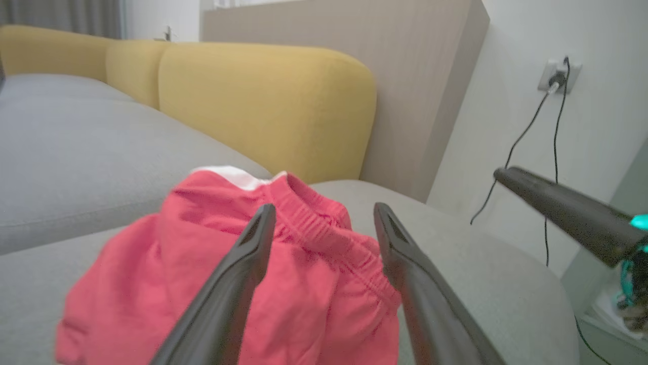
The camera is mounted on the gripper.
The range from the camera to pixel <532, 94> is 757 millimetres.
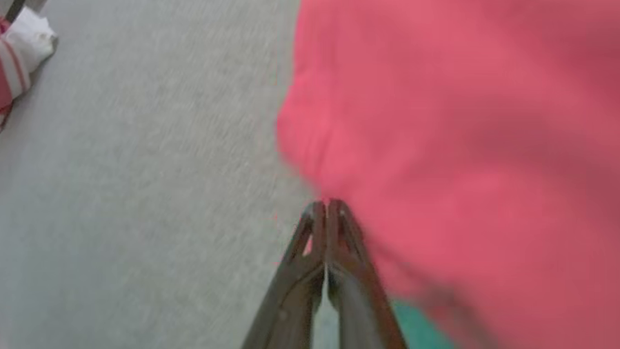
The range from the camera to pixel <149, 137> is 213 millimetres.
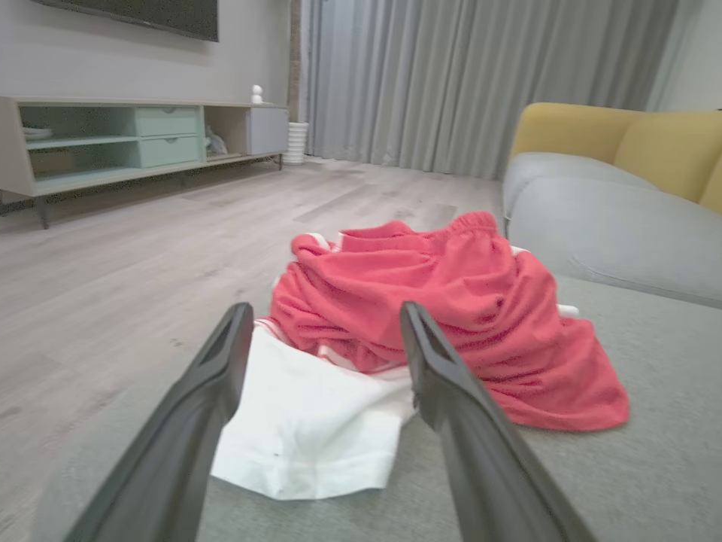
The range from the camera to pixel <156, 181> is 2348 millimetres.
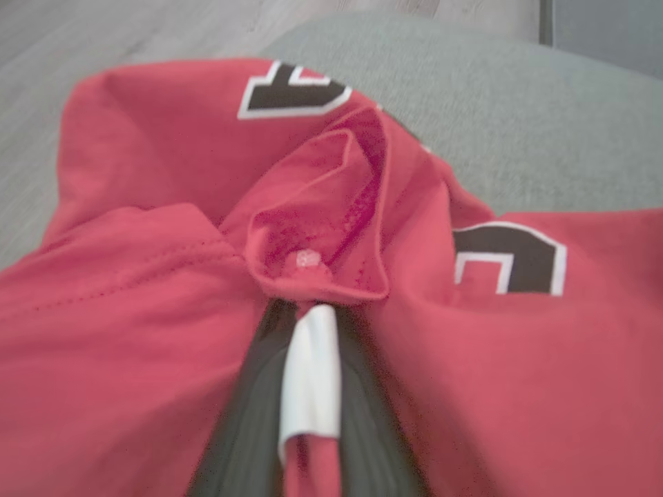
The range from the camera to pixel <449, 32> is 230 millimetres.
